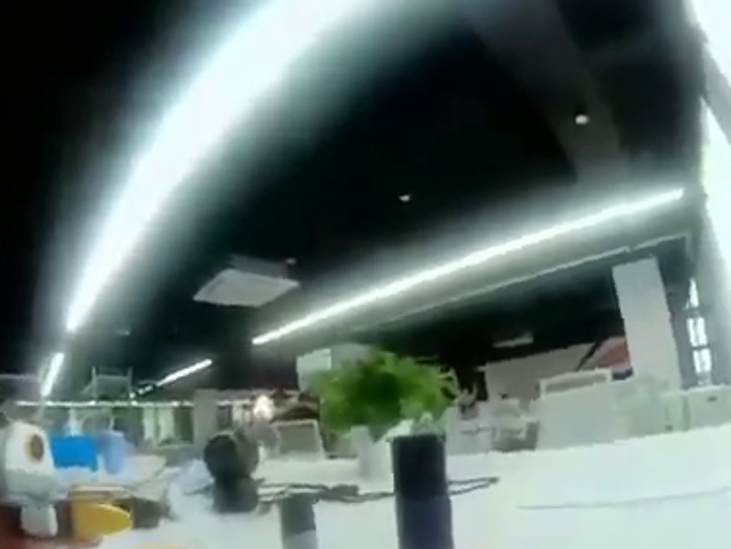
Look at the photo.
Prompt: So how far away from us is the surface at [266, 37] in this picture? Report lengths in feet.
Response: The surface at [266, 37] has a depth from the camera of 5.6 ft.

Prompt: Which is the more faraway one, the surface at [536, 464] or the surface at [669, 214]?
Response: Measured from the camera, the farther of the surface at [536, 464] and the surface at [669, 214] is the surface at [669, 214].

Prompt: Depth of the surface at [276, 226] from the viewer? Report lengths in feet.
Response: The camera sees the surface at [276, 226] at a depth of 11.0 ft.

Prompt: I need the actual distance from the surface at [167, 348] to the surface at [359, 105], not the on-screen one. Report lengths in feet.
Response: The distance from the surface at [167, 348] to the surface at [359, 105] is 13.6 ft.

